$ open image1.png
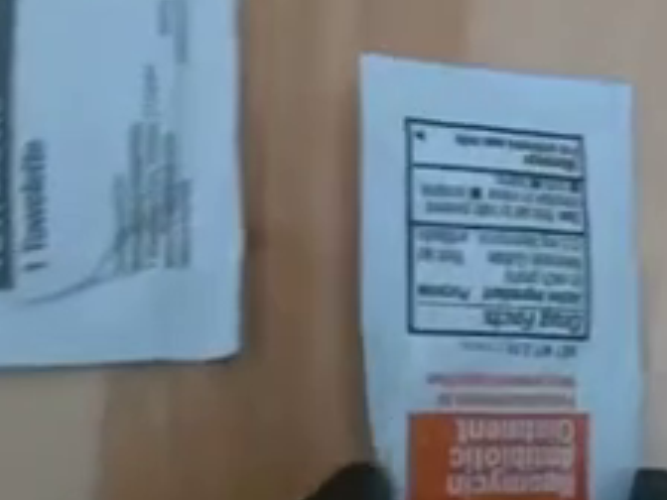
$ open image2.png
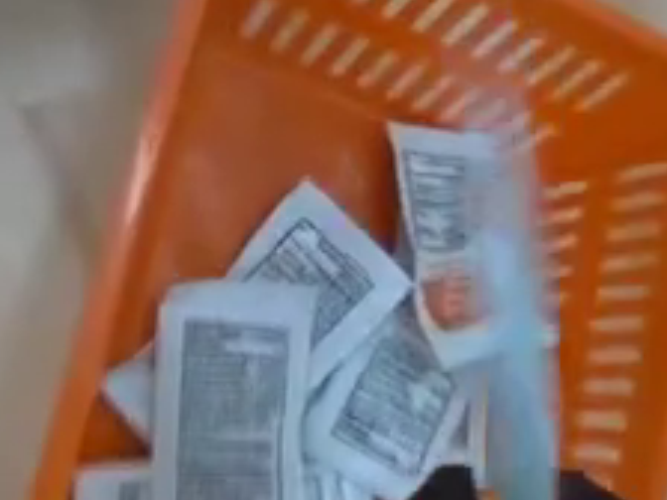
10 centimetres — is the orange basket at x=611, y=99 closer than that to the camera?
nope
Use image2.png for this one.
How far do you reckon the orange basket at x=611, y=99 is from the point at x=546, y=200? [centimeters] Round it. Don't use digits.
three centimetres
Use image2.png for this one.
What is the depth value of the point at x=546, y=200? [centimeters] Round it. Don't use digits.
twenty-two centimetres
